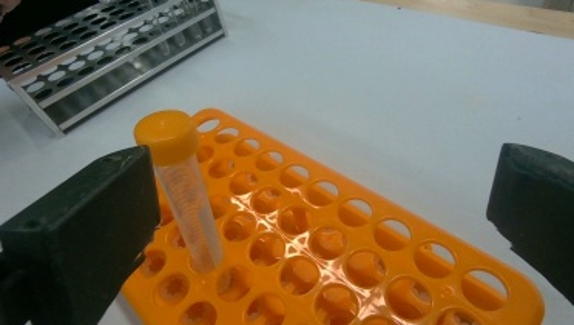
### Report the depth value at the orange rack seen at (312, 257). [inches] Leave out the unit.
6.4

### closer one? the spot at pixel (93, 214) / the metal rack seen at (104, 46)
spot at pixel (93, 214)

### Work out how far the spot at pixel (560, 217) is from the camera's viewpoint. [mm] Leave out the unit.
65

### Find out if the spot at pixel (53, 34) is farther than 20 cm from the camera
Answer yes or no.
Yes

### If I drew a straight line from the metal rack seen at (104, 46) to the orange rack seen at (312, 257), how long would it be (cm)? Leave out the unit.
35.4

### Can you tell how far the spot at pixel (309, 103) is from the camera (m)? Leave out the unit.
0.326

